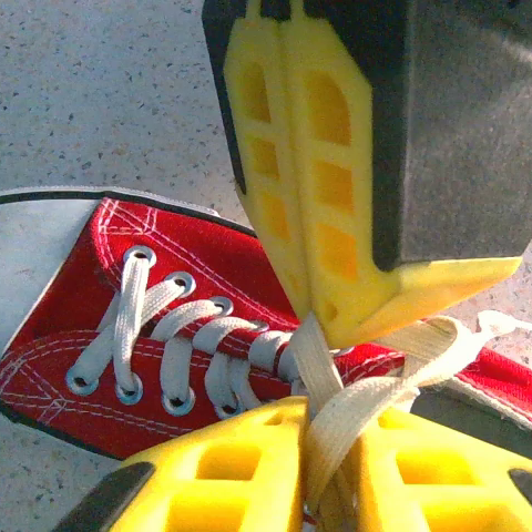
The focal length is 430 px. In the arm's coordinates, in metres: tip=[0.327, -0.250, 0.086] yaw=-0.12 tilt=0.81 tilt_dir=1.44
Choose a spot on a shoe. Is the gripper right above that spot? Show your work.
Shoe: pixel (82, 265)
Where the gripper would land: (330, 423)
Offset right in the image ≈ -0.079 m
Offset up in the image ≈ 0.046 m
Image right, in the arm's axes = (cos(yaw), sin(yaw)) = (cos(-0.12), sin(-0.12)) = (0.993, -0.120)
Image up, in the arm's axes = (-sin(yaw), cos(yaw)) = (0.120, 0.993)
Move = offset right × image right + offset up × image up = -0.079 × (0.993, -0.120) + 0.046 × (0.120, 0.993) = (-0.073, 0.055) m
Goal = tip + move = (0.327, -0.250) + (-0.073, 0.055) = (0.254, -0.195) m
Length of the move = √((-0.073)² + 0.055²) = 0.091 m
Lined up (within 0.02 m)? 0.091 ≥ 0.02, so no
